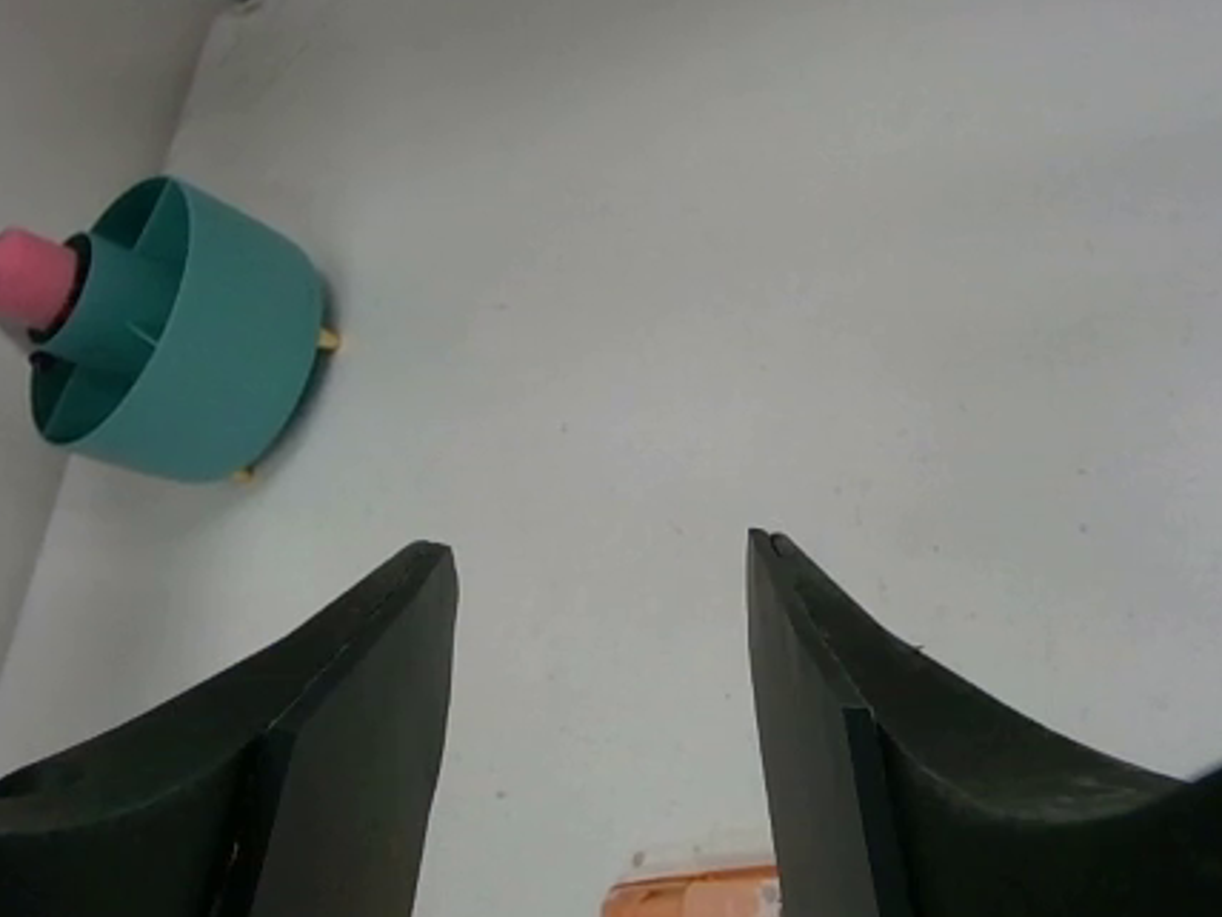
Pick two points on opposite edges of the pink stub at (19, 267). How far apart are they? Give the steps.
Real span ≈ 4.2 cm
Opposite edges: (2, 318), (31, 232)
Apparent span = √((31 - 2)² + (318 - 232)²) = 91 px
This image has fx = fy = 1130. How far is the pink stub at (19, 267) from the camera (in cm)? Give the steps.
Depth = focal length × real span / apparent span = 1130 × 4.2 / 91 = 52.2 cm
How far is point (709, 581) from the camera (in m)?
0.398
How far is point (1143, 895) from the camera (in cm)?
4.1
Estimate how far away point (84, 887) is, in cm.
5.2
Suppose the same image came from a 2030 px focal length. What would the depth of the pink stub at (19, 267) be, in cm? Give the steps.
Depth = focal length × real span / apparent span = 2030 × 4.2 / 91 = 93.7 cm
